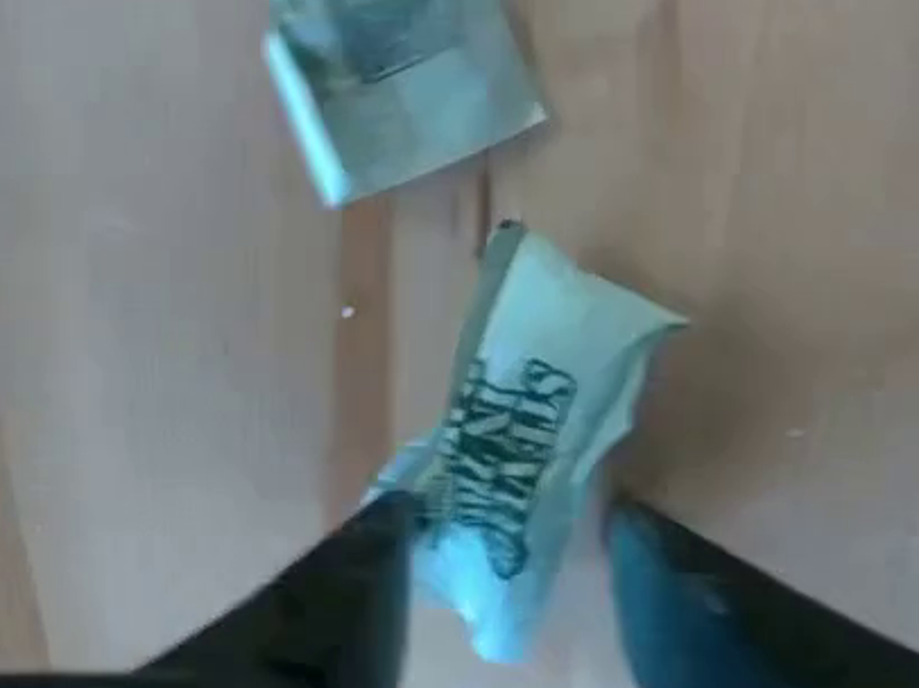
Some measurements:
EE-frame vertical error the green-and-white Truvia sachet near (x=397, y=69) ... up 6.4cm
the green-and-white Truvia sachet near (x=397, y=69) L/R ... left
